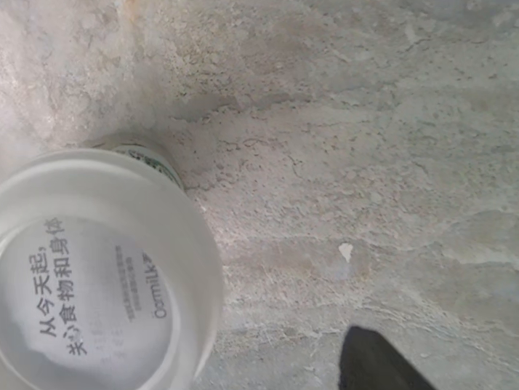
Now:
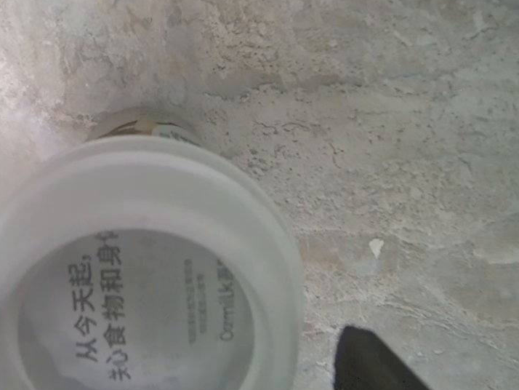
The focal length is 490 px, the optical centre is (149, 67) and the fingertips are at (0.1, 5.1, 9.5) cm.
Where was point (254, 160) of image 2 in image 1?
[221, 175]
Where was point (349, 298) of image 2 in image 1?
[327, 302]
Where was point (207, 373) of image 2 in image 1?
[147, 347]
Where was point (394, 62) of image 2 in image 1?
[337, 78]
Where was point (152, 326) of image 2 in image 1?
[96, 305]
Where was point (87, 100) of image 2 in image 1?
[73, 130]
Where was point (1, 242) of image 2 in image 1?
out of view
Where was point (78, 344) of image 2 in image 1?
[41, 322]
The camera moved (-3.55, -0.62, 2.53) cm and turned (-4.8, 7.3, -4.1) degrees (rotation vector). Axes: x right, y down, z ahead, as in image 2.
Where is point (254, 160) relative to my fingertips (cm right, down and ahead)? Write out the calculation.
Match in image 1: (221, 175)
Lens distortion: small
Corrected for the turn = (221, 175) rotated by (4.8, -7.3, 4.1) degrees = (151, 134)
Parallax in x = 151 - 254 = -103 px
Pixels from centre = 151 - 149 = 2 px
Depth = (focal length · move right - pixels from centre · move ahead) / parallax = (490 · (-3.55) - 2 · 2.53) / (-103) = (-1739.5 - 5.06) / (-103) = -1744.56 / (-103) = 16.9 cm
Right of the camera ≈ 3.6 cm
Down from the camera ≈ 3.0 cm
From the fingertips = (right, down, depth) - fingertips = (3.6, 3.0, 16.9) - (0.1, 5.1, 9.5) = (3.5, -2.1, 7.4) cm
Would the fingertips close on that exact spot? no
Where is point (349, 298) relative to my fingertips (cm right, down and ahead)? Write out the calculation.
Match in image 1: (327, 302)
Lens distortion: small
Corrected for the turn = (327, 302) rotated by (4.8, -7.3, 4.1) degrees = (240, 255)
Parallax in x = 240 - 349 = -109 px
Pixels from centre = 240 - 149 = 91 px
Depth = (focal length · move right - pixels from centre · move ahead) / parallax = (490 · (-3.55) - 91 · 2.53) / (-109) = (-1739.5 - 230.23) / (-109) = -1969.73 / (-109) = 18.1 cm
Right of the camera ≈ 7.4 cm
Down from the camera ≈ 7.9 cm
From the fingertips = (right, down, depth) - fingertips = (7.4, 7.9, 18.1) - (0.1, 5.1, 9.5) = (7.3, 2.8, 8.6) cm
Would the fingertips close on that exact spot? no
